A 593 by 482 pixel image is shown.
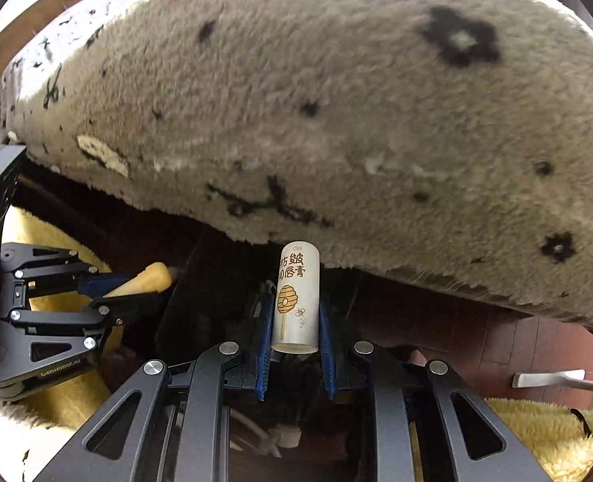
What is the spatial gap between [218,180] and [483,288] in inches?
8.32

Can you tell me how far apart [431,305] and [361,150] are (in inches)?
17.55

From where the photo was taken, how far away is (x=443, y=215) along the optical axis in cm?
10.9

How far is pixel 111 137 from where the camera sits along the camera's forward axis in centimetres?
15.5

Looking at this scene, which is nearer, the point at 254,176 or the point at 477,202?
the point at 477,202

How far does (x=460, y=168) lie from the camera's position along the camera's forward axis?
0.271 feet

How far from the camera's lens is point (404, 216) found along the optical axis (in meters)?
0.123

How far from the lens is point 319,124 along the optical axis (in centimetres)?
9.7

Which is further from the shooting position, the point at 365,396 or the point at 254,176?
the point at 254,176

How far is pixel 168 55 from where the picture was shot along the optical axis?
0.087 m

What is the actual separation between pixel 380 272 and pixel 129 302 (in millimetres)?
179

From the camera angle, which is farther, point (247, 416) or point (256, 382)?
point (247, 416)

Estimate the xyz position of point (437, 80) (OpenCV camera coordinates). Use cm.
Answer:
(4.8, -5.4, 6.1)

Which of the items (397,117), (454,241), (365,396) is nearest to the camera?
(365,396)

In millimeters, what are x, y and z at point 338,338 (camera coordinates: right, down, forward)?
(15, 35, 85)

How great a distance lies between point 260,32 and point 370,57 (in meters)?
0.043

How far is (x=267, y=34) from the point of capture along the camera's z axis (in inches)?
2.76

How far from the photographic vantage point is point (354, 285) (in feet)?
0.820

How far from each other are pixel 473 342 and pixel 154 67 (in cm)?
62.0

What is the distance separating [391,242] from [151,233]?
0.639m

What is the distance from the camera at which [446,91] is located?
2.44 inches

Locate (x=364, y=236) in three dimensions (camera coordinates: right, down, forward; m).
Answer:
(0.043, -0.003, 0.153)

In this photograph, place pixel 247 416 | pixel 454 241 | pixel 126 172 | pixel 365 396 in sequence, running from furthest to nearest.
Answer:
pixel 247 416 → pixel 126 172 → pixel 454 241 → pixel 365 396
